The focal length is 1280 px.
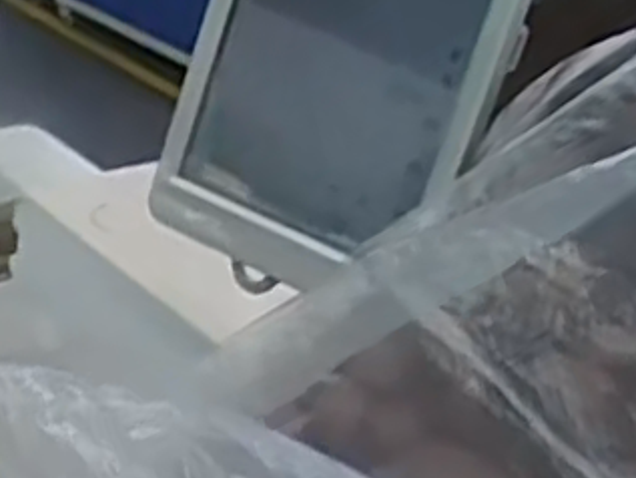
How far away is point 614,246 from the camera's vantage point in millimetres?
384

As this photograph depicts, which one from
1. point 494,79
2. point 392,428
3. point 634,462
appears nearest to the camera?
point 634,462

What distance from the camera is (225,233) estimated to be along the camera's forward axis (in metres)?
0.60

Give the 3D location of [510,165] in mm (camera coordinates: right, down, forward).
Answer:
(78, -30, 522)

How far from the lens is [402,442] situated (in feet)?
1.54

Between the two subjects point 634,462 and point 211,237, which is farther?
point 211,237

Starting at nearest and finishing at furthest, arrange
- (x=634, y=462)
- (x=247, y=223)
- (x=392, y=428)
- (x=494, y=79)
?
(x=634, y=462) < (x=392, y=428) < (x=494, y=79) < (x=247, y=223)

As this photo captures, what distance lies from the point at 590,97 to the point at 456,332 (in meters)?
0.21

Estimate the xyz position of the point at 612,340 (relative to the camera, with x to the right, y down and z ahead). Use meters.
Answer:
(0.083, 0.028, 0.367)

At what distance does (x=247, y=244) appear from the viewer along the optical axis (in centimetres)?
59.0

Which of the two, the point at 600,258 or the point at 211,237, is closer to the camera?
the point at 600,258

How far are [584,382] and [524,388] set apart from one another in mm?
17

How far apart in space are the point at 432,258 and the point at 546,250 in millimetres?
34

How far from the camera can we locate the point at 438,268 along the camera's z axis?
15.50 inches

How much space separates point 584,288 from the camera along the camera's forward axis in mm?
375

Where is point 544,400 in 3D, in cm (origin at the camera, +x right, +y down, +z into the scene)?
(6.4, 4.6, 36.9)

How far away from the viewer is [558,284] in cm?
37.9

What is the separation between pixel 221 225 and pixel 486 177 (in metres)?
0.14

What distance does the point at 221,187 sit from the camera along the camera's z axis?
0.60 m

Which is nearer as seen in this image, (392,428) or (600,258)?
(600,258)

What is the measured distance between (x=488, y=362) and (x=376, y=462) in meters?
0.11

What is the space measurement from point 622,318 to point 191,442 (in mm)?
140

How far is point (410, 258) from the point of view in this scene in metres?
0.40
